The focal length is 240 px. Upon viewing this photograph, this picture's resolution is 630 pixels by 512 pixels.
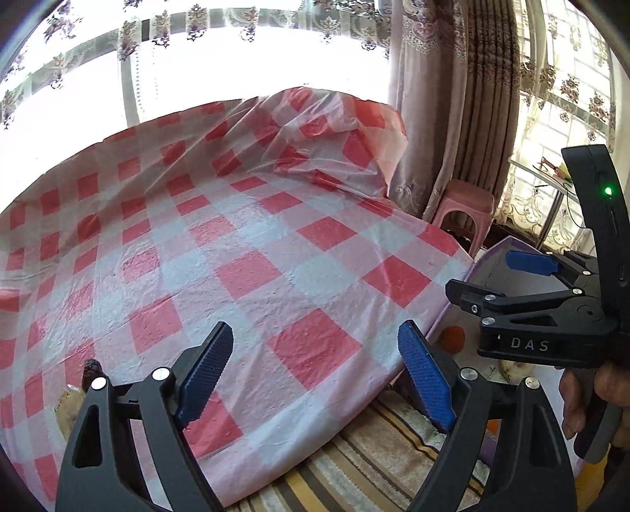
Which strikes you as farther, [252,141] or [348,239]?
[252,141]

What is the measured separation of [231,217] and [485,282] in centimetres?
43.8

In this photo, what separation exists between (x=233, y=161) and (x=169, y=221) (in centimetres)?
20.4

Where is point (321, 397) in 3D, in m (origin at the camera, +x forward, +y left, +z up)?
(0.150, -0.004, -0.095)

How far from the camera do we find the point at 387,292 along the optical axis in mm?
226

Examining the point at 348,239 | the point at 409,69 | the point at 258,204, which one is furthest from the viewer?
the point at 409,69

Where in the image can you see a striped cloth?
[354, 473]

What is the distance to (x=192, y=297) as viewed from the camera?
0.219 meters

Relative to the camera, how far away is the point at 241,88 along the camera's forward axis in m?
0.544

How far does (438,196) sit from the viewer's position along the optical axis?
1019 millimetres

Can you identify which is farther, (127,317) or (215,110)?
(215,110)

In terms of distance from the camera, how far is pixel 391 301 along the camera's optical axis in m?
0.217

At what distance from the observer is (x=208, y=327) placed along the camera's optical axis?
194 millimetres

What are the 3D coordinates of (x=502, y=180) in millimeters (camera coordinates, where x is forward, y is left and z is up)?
(1092, -1134, 496)

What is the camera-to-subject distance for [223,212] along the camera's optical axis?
1.134 ft

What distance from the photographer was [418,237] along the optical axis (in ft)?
0.963

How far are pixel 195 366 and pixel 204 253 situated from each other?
22.1 cm

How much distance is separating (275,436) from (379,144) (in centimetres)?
40.5

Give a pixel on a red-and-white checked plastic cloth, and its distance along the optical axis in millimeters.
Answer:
(236, 252), 273 millimeters
